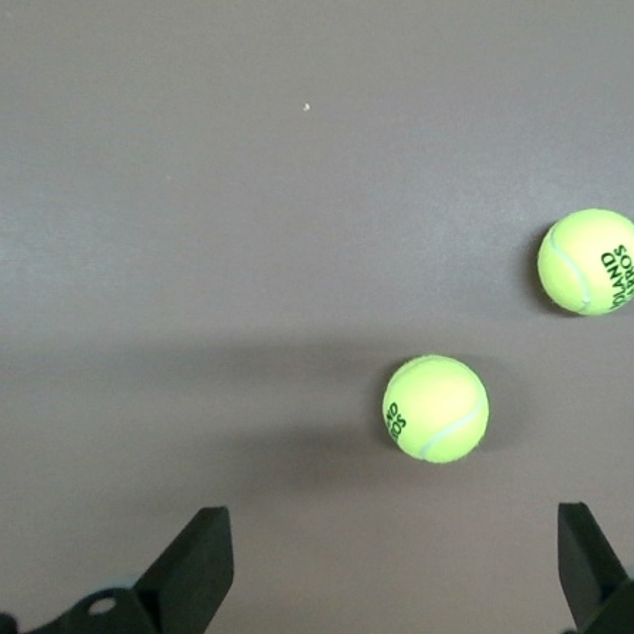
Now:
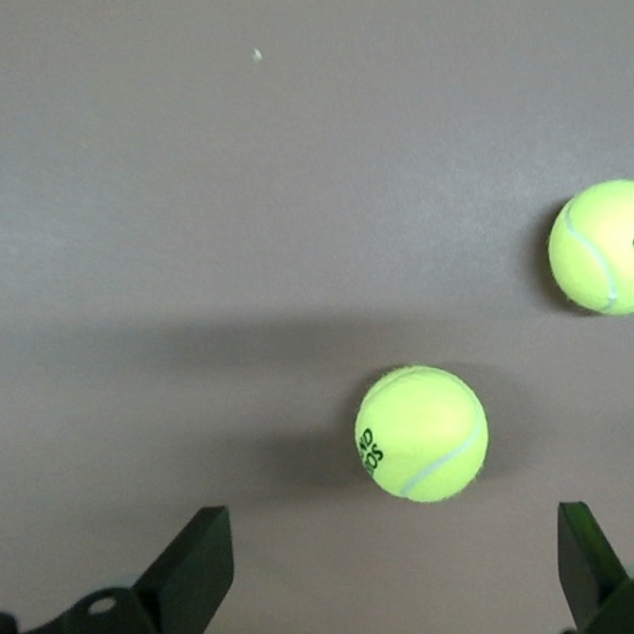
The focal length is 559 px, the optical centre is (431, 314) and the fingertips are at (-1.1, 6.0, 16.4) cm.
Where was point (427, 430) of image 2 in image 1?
[440, 403]
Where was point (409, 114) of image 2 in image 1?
[426, 154]
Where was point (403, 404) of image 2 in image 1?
[421, 383]
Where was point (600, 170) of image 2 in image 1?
[581, 199]
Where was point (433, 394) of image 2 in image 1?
[445, 376]
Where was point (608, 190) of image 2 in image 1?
[584, 217]
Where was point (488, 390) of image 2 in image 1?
[488, 376]
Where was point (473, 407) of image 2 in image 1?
[477, 386]
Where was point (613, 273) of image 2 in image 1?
[586, 282]
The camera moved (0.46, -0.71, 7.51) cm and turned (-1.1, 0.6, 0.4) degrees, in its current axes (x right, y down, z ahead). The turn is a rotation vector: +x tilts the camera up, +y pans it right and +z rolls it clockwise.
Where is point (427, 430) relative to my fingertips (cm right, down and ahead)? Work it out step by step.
In image 1: (440, 403)
Lens distortion: small
With the camera's turn undone = (440, 403) rotated by (1.1, -0.6, -0.4) degrees = (435, 392)
Shift in y = 392 - 430 = -38 px
Pixels from centre = 392 - 314 = 78 px
Depth = (focal length × move down - pixels from centre × move ahead) / shift = (559 × (-0.71) - 78 × 7.51) / (-38) = (-396.89 - 585.78) / (-38) = -982.67 / (-38) = 25.9 cm
Right of the camera = (x - centre x) × depth / focal length = (427 - 431) × 25.9 / 559 = -0.2 cm
Down from the camera = (y - centre y) × depth / focal length = (430 - 314) × 25.9 / 559 = 5.4 cm
Offset = (right, down, depth) - fingertips = (-0.2, 5.4, 25.9) - (-1.1, 6.0, 16.4) = (0.9, -0.6, 9.5) cm
Would closing now pinch that exact spot? no
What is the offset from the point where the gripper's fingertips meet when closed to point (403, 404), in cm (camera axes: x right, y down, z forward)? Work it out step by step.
In image 1: (421, 383)
Lens distortion: small
With the camera's turn undone = (421, 383) rotated by (1.1, -0.6, -0.4) degrees = (416, 372)
Shift in y = 372 - 404 = -32 px
Pixels from centre = 372 - 314 = 58 px
Depth = (focal length × move down - pixels from centre × move ahead) / shift = (559 × (-0.71) - 58 × 7.51) / (-32) = (-396.89 - 435.58) / (-32) = -832.47 / (-32) = 26.0 cm
Right of the camera = (x - centre x) × depth / focal length = (403 - 431) × 26.0 / 559 = -1.3 cm
Down from the camera = (y - centre y) × depth / focal length = (404 - 314) × 26.0 / 559 = 4.2 cm
Offset = (right, down, depth) - fingertips = (-1.3, 4.2, 26.0) - (-1.1, 6.0, 16.4) = (-0.2, -1.8, 9.6) cm
Would closing now pinch that exact spot? no
